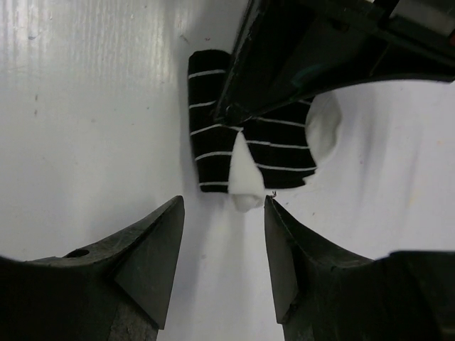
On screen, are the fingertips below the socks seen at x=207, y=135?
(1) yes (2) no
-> (1)
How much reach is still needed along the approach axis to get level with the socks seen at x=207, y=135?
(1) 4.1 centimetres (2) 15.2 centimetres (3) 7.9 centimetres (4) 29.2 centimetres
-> (1)
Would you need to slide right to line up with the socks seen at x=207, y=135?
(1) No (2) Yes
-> (1)
